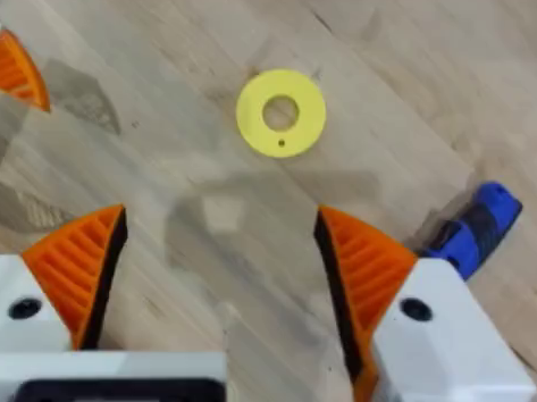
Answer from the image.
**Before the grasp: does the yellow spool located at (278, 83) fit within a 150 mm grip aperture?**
yes

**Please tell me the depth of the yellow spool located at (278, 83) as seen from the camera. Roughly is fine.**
approx. 413 mm

